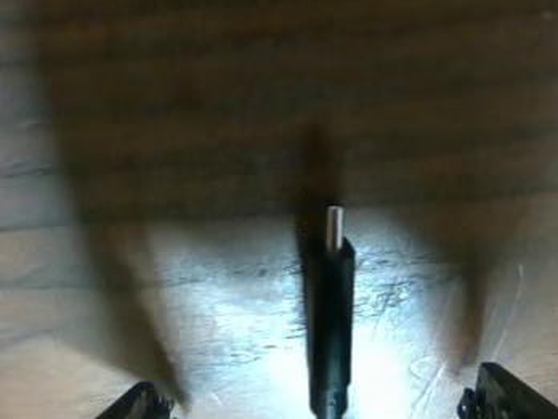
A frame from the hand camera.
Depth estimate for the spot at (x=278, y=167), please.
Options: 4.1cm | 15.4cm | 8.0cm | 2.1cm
8.0cm
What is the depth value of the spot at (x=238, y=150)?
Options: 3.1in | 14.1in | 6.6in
3.1in
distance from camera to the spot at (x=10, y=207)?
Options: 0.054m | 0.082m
0.082m
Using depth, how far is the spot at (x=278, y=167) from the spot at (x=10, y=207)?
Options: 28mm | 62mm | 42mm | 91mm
42mm
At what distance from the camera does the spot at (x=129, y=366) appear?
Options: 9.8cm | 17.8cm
9.8cm
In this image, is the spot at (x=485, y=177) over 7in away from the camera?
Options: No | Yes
No
